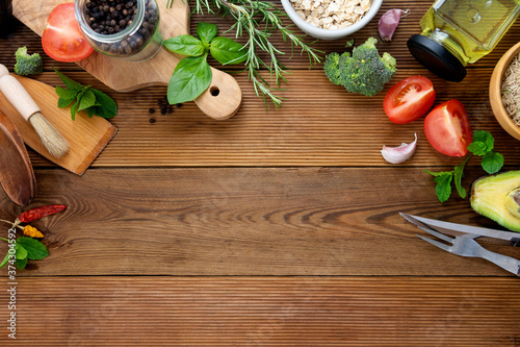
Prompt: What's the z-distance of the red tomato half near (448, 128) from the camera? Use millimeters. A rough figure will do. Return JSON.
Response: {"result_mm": 485}

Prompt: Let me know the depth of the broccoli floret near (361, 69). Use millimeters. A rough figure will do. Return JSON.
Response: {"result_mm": 476}

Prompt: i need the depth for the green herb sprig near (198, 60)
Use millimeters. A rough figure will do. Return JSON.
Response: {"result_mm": 487}

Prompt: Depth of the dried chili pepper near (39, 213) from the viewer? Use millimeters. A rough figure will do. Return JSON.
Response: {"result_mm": 517}

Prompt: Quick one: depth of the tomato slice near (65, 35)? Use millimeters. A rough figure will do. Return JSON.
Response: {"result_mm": 473}

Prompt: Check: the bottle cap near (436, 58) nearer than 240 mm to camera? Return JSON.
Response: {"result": false}

